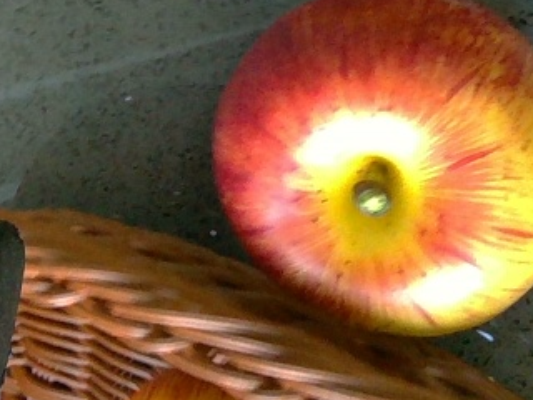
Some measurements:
- Should you shift left or right to be lined up with the wicker basket at [120, 304]?
- Should be left.
- move needed by the fingertips to reach the apple at [398, 150], gripper frame
I need it in inches. Roughly is fine.
- Head 1 inch right, 0 inches up and 1 inch forward.
